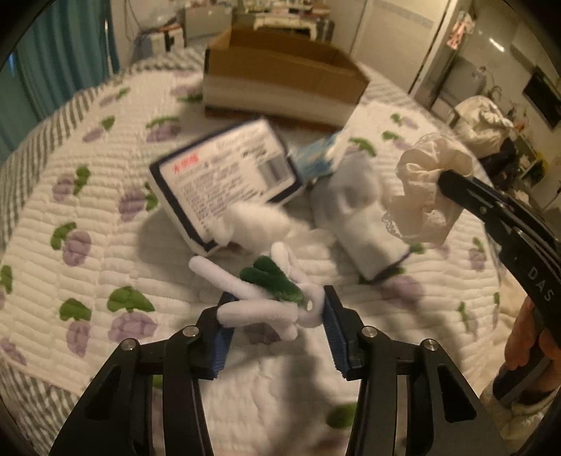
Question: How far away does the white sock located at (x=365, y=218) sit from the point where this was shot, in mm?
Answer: About 185 mm.

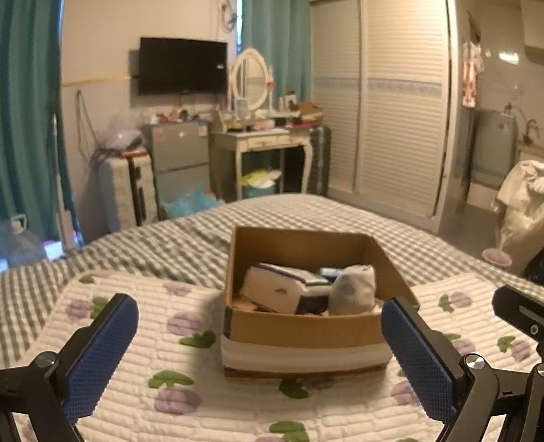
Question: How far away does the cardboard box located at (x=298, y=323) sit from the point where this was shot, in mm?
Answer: About 272 mm.

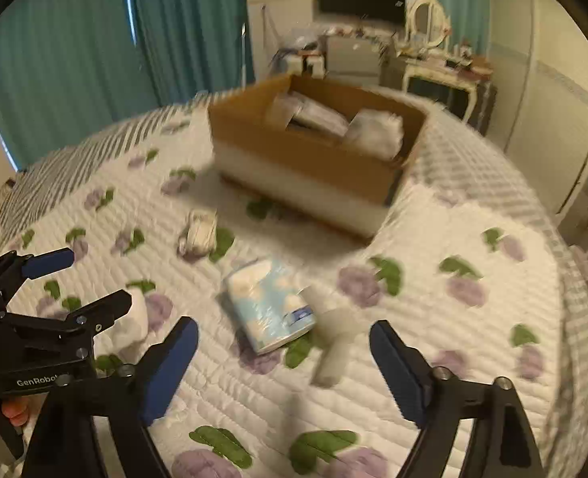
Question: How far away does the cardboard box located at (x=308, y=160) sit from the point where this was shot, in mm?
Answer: About 213 mm.

